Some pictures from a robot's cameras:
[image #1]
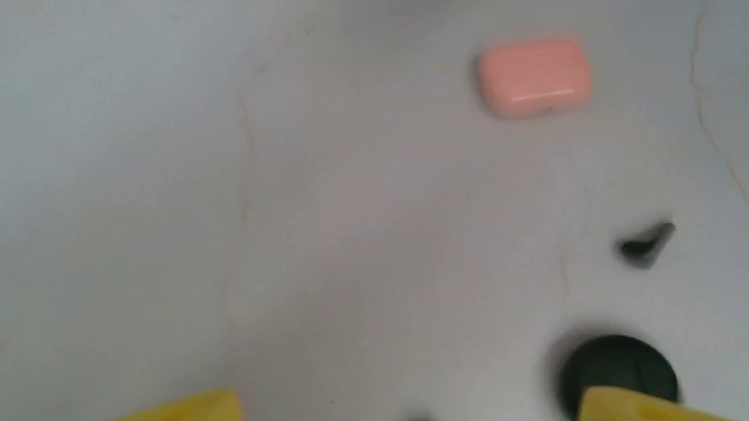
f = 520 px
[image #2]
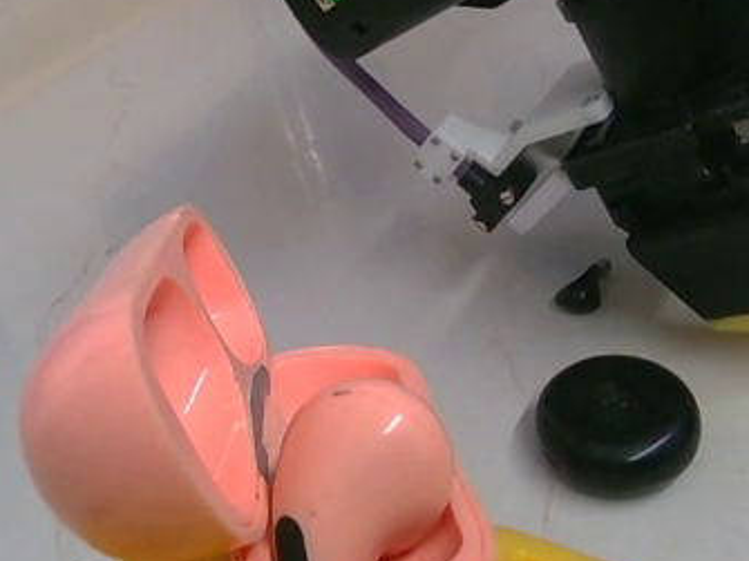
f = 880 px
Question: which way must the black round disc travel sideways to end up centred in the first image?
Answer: left

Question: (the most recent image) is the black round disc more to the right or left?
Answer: right

